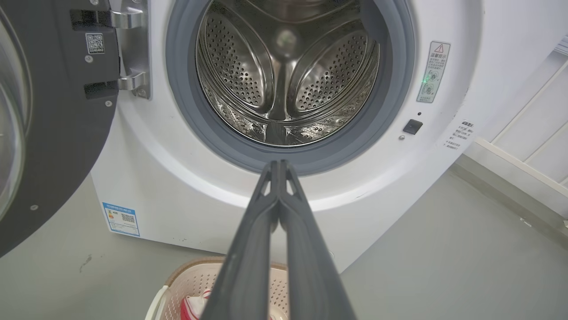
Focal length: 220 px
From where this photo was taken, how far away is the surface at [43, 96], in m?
The surface at [43, 96] sits about 0.20 metres away.
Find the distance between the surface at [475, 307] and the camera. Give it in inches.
Around 26 inches.
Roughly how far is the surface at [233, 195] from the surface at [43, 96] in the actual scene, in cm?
Just about 30 centimetres.
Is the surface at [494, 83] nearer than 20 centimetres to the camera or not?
No
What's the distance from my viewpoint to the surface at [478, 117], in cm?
30 centimetres from the camera.
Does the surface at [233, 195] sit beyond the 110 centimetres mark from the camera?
No
